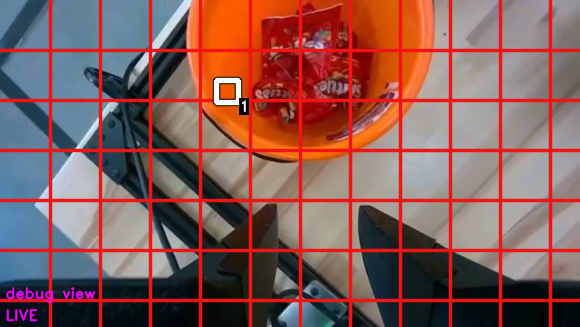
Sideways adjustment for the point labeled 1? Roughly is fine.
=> Left 62 mm.
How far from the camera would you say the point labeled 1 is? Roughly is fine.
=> 231 mm.
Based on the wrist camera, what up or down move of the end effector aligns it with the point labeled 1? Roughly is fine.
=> Up 32 mm.
